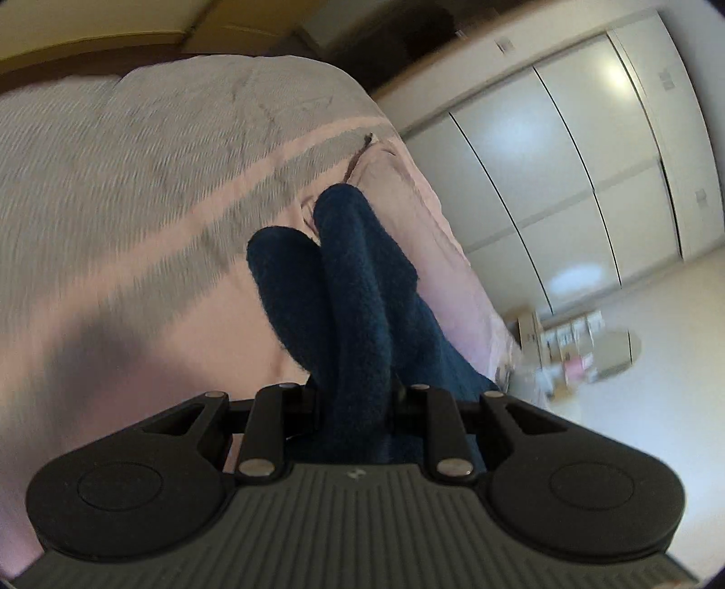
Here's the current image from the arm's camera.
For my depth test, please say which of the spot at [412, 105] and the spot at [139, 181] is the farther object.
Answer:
the spot at [412, 105]
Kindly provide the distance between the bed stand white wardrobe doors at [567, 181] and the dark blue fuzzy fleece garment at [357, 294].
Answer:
2246 millimetres
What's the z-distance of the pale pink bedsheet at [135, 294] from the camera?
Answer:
288 millimetres
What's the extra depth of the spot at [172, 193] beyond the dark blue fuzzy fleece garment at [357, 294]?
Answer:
250 millimetres
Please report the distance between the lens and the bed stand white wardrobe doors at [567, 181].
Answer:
1763 millimetres
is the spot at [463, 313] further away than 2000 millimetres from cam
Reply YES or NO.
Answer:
NO
